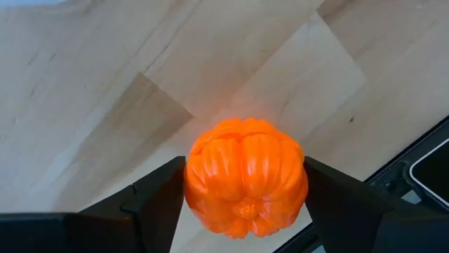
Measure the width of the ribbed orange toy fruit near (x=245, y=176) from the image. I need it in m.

0.046 metres

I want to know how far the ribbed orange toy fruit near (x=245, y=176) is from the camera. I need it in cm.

8.0 centimetres

